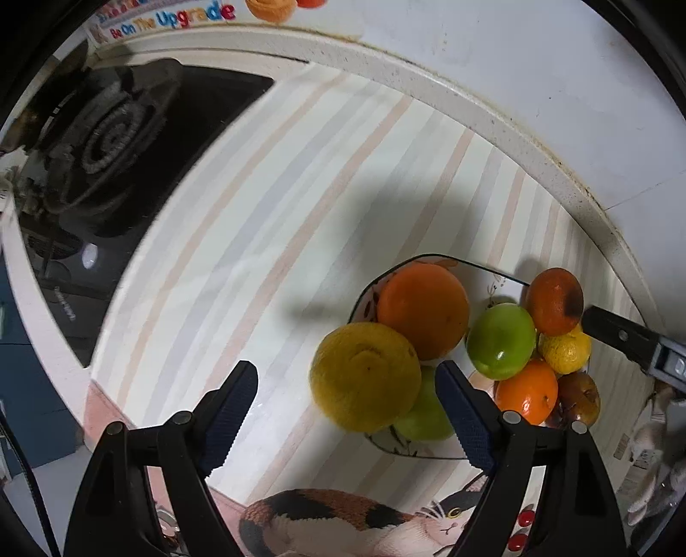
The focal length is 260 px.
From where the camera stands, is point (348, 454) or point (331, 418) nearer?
point (331, 418)

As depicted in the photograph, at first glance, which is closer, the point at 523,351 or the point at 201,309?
the point at 523,351

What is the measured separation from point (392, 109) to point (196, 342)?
30.6 cm

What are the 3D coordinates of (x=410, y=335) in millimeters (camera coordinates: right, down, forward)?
(39, 26, 154)

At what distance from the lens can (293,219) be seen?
0.706ft

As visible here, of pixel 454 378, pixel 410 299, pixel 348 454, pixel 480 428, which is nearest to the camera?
pixel 480 428

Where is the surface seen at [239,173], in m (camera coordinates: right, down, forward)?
(-0.100, -0.112, 0.217)

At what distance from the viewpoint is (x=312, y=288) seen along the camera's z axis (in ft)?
0.687

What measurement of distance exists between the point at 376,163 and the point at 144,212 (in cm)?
23.9

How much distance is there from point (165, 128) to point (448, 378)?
14.35 inches

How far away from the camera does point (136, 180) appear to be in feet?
0.670

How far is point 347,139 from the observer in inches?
9.03

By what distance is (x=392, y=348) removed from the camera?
0.419 feet

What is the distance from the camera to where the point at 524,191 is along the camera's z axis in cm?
24.0

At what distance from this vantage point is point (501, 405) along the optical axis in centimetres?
17.4

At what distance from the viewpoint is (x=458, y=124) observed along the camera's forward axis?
0.800 ft

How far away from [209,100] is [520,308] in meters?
0.390
